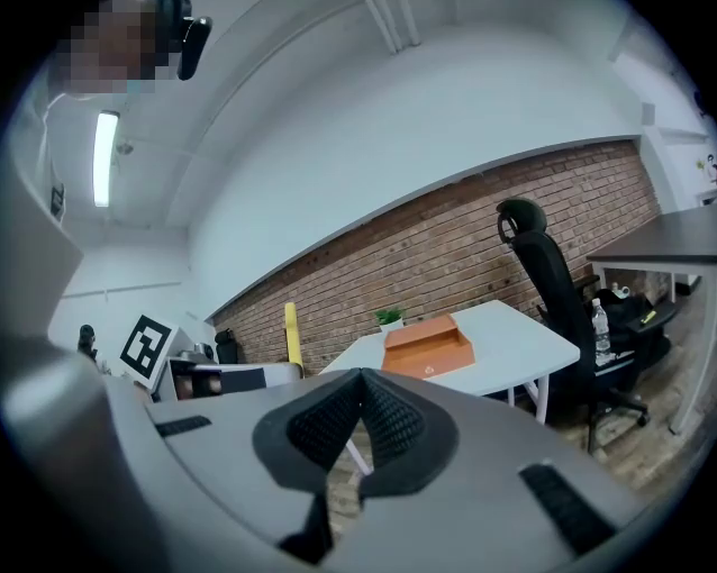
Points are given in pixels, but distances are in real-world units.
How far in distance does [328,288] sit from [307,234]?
0.434 m

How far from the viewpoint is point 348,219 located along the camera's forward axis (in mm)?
1026

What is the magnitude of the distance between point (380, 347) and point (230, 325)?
235.3 cm

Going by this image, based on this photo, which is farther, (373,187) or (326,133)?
(326,133)

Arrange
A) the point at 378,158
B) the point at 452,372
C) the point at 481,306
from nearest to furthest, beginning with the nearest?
the point at 452,372, the point at 481,306, the point at 378,158

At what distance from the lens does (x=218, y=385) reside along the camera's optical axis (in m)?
0.115

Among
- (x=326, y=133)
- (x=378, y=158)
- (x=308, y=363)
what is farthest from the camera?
(x=308, y=363)

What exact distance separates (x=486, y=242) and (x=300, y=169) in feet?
4.634

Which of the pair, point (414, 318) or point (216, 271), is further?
point (216, 271)

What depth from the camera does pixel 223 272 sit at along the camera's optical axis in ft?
5.807

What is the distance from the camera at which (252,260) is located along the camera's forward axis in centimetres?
147.2

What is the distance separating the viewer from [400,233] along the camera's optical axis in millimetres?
1031

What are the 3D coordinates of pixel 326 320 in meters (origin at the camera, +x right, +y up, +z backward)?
(-0.257, -0.275, -1.334)

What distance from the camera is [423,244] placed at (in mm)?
982

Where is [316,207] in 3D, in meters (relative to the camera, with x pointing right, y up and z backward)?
(-0.299, 0.560, -1.118)

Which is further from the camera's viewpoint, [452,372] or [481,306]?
[481,306]

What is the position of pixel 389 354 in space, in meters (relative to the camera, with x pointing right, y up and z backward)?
(0.102, -0.225, -0.534)

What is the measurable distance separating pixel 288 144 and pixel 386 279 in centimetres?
146.7

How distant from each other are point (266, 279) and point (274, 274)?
13.7cm

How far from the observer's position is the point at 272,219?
1.309 m

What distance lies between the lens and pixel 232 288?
1700 millimetres

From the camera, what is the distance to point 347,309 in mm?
1244

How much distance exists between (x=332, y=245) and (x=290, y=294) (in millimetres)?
613
